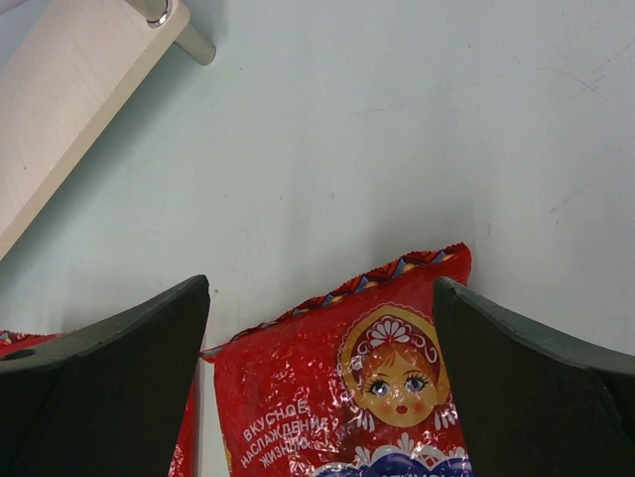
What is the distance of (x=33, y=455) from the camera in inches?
2.51

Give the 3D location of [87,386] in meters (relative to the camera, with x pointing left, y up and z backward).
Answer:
(0.045, -0.028, -0.073)

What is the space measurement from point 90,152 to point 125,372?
0.459 metres

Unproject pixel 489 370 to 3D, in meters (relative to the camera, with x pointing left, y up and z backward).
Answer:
(-0.042, -0.033, -0.097)

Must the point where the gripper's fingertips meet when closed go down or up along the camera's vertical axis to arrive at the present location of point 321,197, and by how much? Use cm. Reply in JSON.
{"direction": "up", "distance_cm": 5.2}

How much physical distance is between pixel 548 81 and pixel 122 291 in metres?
0.412

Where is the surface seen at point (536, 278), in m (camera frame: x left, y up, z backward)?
(-0.132, -0.023, -0.238)

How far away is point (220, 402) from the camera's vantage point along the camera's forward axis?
0.275 m

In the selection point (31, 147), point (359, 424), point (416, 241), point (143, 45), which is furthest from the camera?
point (31, 147)

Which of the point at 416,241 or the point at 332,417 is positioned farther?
the point at 416,241

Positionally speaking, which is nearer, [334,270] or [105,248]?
[334,270]

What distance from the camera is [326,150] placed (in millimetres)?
319

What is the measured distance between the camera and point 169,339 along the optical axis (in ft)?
0.363

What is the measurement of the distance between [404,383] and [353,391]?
3.1cm

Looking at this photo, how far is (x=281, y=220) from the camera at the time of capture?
1.070 feet

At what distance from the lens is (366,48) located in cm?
32.1

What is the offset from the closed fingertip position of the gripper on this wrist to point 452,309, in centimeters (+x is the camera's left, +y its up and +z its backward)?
(-4.4, -0.5, 2.4)

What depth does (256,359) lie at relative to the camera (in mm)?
263

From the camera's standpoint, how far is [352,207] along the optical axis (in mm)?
300

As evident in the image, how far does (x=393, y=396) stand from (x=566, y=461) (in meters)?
0.157

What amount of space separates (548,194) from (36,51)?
1.767ft

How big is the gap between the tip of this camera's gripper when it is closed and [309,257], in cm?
15.9

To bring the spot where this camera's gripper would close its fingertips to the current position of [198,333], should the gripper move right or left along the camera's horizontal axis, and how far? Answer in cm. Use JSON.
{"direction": "left", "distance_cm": 4.2}

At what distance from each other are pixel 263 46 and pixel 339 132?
133mm

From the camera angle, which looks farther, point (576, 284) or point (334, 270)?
point (334, 270)

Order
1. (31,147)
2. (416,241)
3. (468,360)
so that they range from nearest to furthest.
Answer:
(468,360) → (416,241) → (31,147)

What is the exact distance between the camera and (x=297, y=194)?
324 mm
